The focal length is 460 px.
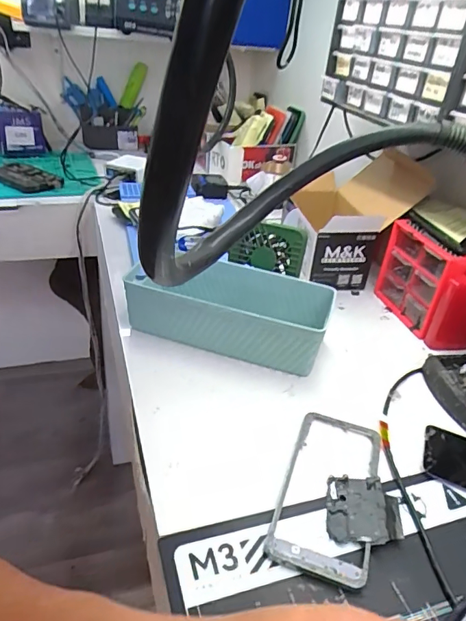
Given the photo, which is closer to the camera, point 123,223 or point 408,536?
point 408,536

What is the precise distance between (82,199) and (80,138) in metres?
0.205

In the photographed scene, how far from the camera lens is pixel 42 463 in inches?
49.55

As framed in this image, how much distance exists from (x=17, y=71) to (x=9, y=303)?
735 millimetres

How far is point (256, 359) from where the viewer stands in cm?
53.1

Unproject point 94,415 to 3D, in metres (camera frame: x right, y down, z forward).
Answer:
(-0.423, 0.323, 1.412)

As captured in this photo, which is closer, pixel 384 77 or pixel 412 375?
pixel 412 375

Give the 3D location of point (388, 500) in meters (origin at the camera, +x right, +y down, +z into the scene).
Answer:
(0.130, 0.159, 0.384)

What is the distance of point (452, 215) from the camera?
2.012 ft

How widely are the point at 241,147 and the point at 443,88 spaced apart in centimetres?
56.6

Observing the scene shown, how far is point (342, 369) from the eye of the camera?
53.6 cm

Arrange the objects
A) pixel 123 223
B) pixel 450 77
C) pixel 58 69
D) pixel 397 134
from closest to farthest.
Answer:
pixel 397 134 < pixel 450 77 < pixel 123 223 < pixel 58 69

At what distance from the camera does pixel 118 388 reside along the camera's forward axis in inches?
45.22

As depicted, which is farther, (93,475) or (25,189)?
(93,475)

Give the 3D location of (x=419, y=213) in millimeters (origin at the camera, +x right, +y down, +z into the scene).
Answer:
(254, -132, 627)

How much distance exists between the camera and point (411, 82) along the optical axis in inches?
22.26

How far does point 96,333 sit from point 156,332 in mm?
539

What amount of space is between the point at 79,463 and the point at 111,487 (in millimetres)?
117

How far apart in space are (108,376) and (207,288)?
643 mm

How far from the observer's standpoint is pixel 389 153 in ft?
2.394

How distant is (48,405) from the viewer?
4.813ft

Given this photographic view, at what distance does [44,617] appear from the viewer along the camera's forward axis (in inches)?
9.42

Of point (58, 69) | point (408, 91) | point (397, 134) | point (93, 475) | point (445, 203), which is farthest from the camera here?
point (93, 475)
